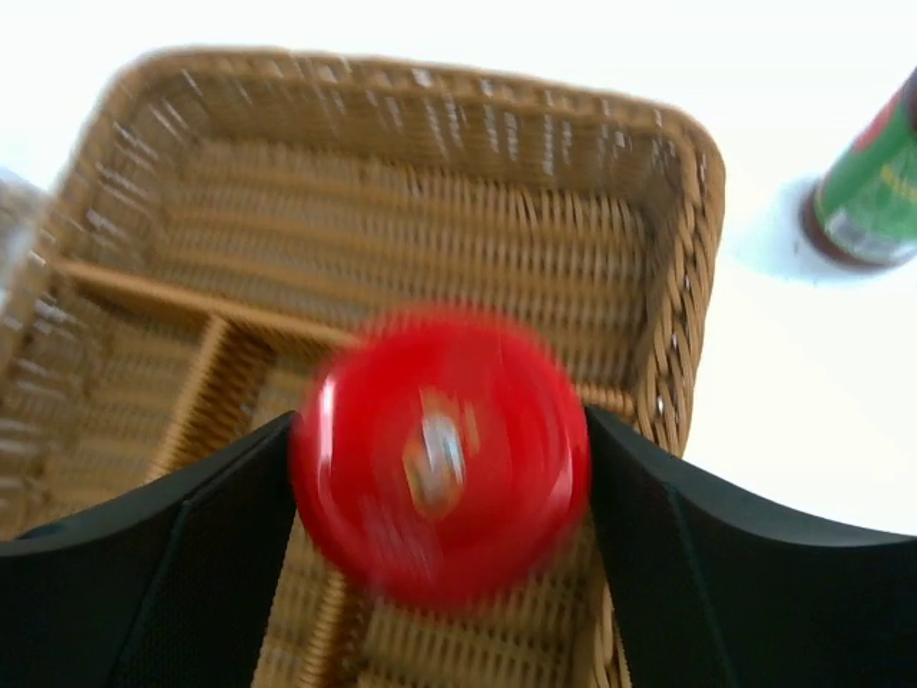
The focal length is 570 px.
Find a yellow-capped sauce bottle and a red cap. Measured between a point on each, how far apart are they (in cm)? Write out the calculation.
Yellow-capped sauce bottle: at (861, 208), depth ≈ 22.5 cm
Red cap: at (440, 457), depth ≈ 11.8 cm
Offset in the image plane ≈ 18.4 cm
Depth offset = 22.5 - 11.8 = 10.7 cm
Straight-line distance = sqrt(offset in the image plane^2 + depth offset^2) = sqrt(18.4^2 + 10.7^2) = 21.3 cm
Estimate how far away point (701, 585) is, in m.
0.075
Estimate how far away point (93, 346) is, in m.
0.285
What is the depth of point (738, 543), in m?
0.064
